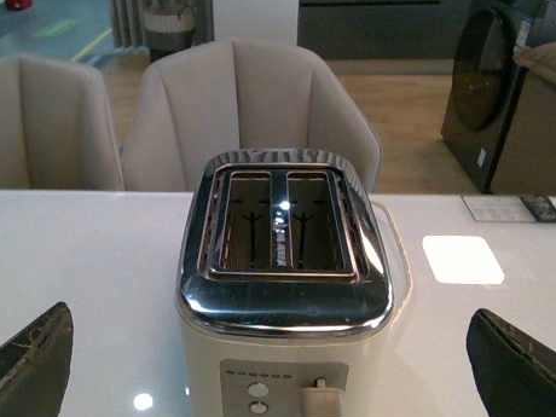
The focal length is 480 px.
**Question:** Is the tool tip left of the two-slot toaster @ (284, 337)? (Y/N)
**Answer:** Y.

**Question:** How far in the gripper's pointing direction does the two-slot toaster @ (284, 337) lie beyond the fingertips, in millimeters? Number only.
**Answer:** 145

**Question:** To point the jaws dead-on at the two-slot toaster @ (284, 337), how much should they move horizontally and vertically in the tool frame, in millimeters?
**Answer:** 26 to the right, then 145 down

